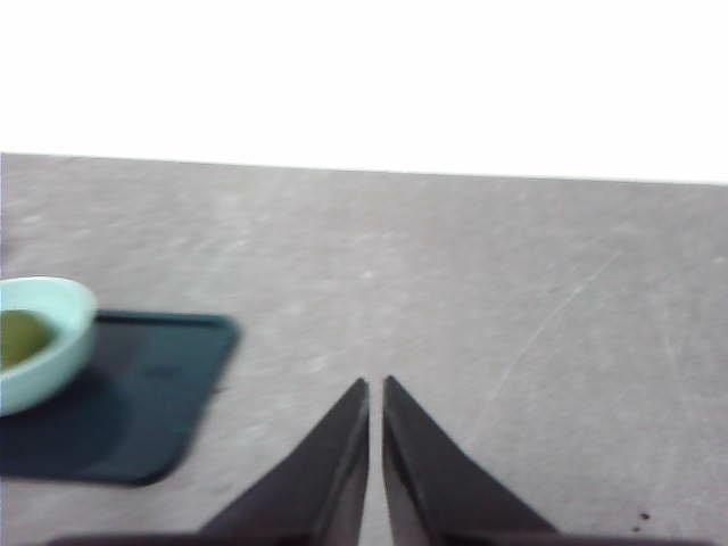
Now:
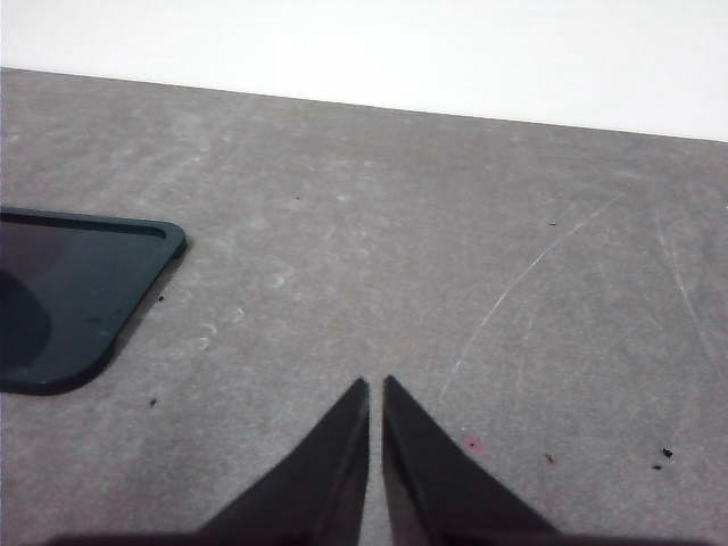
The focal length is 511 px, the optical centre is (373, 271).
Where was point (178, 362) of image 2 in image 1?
[242, 449]
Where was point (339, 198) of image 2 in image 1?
[365, 275]
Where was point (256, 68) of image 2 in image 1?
[283, 144]
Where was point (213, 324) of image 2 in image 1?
[264, 413]
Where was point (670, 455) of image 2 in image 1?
[647, 518]
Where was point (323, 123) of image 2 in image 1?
[345, 194]
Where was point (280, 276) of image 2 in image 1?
[318, 361]
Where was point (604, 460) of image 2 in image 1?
[592, 524]
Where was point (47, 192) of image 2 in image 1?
[118, 289]
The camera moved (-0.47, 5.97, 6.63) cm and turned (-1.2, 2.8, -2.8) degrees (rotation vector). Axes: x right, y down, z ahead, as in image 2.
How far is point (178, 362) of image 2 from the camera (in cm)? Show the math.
Match in image 1: (242, 449)
Lens distortion: small
Corrected for the turn = (242, 449) rotated by (1.2, -2.8, 2.8) degrees = (208, 432)
Shift in y = 432 − 362 = 70 px
Pixels from centre = 432 − 271 = 161 px
Depth = (focal length × move down − pixels from centre × move ahead) ÷ shift = (511 × 5.97 − 161 × 6.63) ÷ 70 = (3050.67 − 1067.43) ÷ 70 = 1983.24 ÷ 70 = 28.3 cm
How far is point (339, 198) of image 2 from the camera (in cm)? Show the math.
Match in image 1: (365, 275)
Lens distortion: small
Corrected for the turn = (365, 275) rotated by (1.2, -2.8, 2.8) degrees = (340, 263)
Shift in y = 263 − 198 = 65 px
Pixels from centre = 263 − 271 = -8 px
Depth = (focal length × move down − pixels from centre × move ahead) ÷ shift = (511 × 5.97 − (-8) × 6.63) ÷ 65 = (3050.67 − (-53.04)) ÷ 65 = 3103.71 ÷ 65 = 47.7 cm
